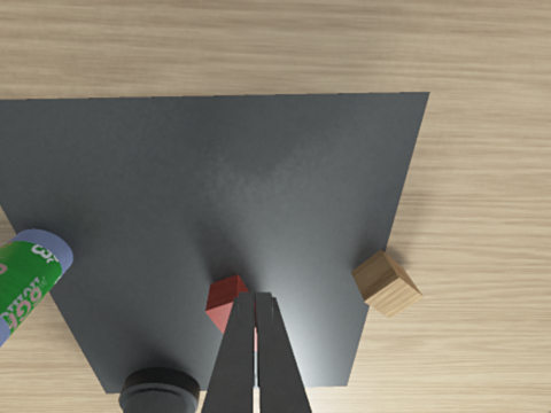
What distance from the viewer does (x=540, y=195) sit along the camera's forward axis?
21.8 cm

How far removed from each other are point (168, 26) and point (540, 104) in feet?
0.757

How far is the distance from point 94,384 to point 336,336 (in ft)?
0.943

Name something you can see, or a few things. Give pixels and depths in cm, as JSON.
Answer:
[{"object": "block", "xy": [386, 285], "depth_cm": 20.8}]

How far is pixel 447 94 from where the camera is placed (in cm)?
17.4

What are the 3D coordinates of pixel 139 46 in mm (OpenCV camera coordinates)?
(-77, -89, 144)

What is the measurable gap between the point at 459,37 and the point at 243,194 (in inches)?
6.19

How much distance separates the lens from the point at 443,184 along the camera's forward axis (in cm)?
20.6

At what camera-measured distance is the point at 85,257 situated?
0.211 metres

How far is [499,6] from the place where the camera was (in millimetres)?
153

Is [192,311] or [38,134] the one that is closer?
[38,134]

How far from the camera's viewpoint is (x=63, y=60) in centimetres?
14.3

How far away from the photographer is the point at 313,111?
171 millimetres

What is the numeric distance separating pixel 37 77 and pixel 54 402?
15.19 inches

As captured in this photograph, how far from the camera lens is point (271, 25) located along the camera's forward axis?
146 millimetres

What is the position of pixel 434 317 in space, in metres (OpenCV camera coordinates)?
(0.157, 0.111, 0.282)

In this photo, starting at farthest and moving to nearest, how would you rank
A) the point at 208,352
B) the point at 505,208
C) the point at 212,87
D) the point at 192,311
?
1. the point at 208,352
2. the point at 192,311
3. the point at 505,208
4. the point at 212,87

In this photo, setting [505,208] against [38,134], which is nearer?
[38,134]
